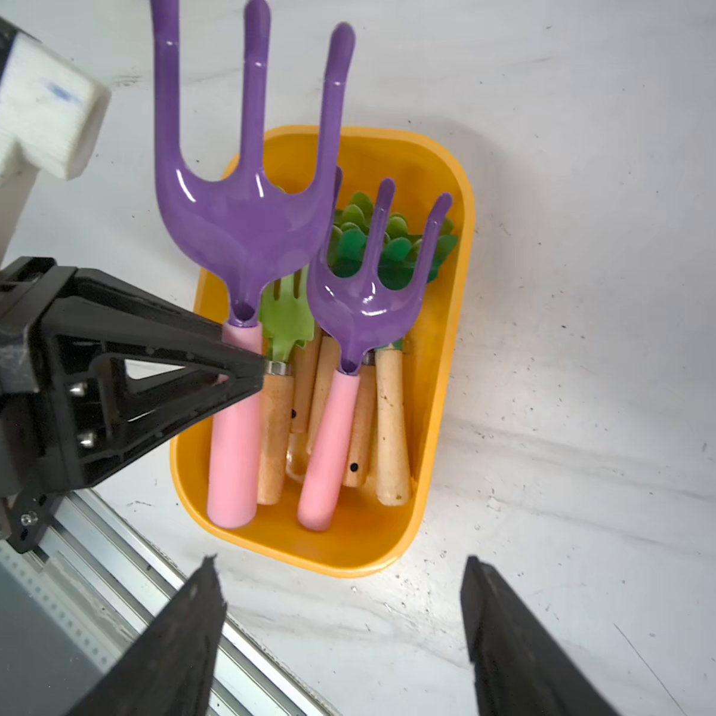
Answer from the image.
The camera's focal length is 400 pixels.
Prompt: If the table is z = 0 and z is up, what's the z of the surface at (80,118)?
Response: Around 20.1 cm.

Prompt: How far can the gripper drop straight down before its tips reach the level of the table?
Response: Around 19.6 cm.

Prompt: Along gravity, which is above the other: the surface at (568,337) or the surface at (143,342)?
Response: The surface at (143,342).

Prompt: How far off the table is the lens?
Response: Around 29.1 cm.

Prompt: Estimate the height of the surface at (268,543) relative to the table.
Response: Around 6.1 cm.

